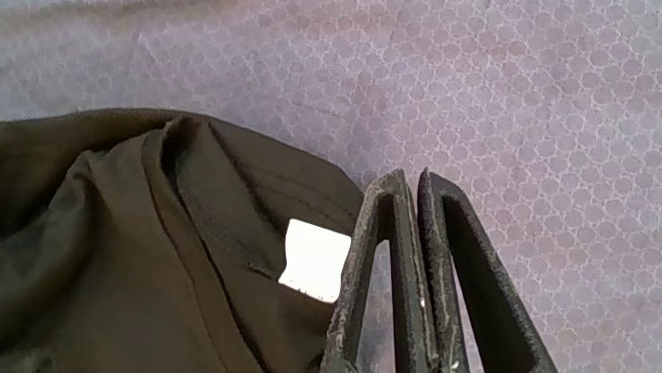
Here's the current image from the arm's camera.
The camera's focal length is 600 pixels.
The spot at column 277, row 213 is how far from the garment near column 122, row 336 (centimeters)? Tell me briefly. approx 8.4 centimeters
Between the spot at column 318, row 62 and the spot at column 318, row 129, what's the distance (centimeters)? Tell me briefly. approx 3.1 centimeters
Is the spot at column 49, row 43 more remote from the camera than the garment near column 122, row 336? Yes.
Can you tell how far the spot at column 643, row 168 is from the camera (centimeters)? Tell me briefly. Around 22.8 centimeters.
